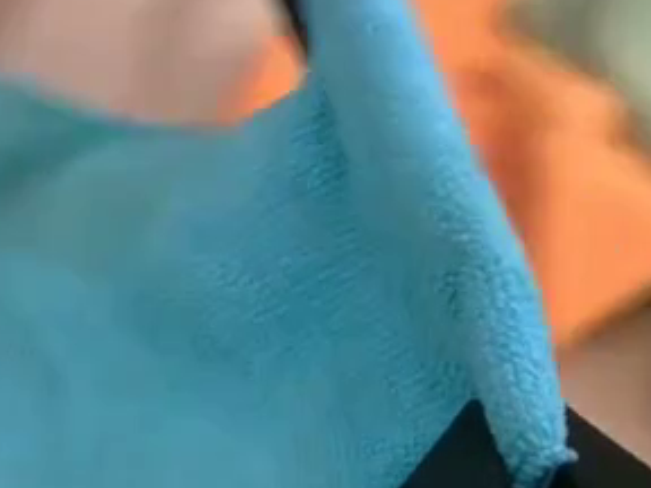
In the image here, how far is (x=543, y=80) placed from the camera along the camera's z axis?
251 millimetres

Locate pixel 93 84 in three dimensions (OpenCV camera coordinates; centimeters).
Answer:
(-6.8, -4.7, 23.8)

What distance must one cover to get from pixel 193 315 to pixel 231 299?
12mm

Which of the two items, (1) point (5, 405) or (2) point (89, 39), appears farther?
(2) point (89, 39)

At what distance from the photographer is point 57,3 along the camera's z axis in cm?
25.5

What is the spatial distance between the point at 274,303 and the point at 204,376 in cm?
2.6

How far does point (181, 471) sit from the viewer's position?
0.528 feet

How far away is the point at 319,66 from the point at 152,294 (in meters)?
0.073

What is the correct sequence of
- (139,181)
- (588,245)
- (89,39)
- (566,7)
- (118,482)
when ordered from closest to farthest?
1. (118,482)
2. (139,181)
3. (588,245)
4. (89,39)
5. (566,7)

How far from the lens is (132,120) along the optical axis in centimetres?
22.8

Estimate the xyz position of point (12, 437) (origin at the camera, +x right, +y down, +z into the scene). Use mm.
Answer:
(-65, 41, 162)

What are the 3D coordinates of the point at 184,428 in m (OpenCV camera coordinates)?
(-0.031, 0.041, 0.167)

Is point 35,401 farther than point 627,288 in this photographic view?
No

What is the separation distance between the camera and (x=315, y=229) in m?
0.152

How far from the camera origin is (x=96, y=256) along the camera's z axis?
19.1 cm

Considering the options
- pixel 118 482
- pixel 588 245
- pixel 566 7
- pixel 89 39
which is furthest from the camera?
pixel 566 7

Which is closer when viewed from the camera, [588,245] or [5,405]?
[5,405]

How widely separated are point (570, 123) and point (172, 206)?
0.431ft

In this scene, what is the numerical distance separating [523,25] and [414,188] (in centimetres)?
21.4

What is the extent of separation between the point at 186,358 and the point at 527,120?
0.453 ft

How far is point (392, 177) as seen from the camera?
0.384 ft

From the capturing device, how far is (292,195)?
0.156 m

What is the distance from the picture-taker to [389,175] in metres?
0.118
